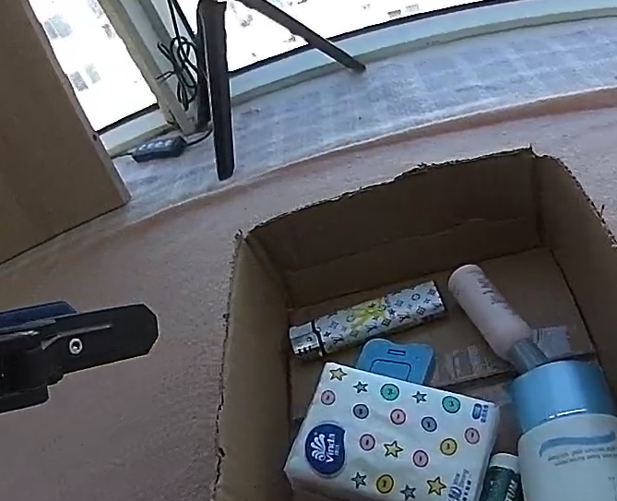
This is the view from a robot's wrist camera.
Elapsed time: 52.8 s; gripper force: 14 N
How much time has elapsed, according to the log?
The elapsed time is 52.8 s.

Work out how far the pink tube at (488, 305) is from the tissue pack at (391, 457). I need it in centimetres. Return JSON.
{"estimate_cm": 9.1}

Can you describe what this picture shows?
An open cardboard box holding a pack of tissues, some bottles and other small items sits near a window, with part of a dark gripper at the left edge.

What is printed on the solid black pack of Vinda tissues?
The Vinda pack is not black but mostly white, with colourful stars and round faces on it.

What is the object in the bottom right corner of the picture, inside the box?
A white bottle with a blue cap

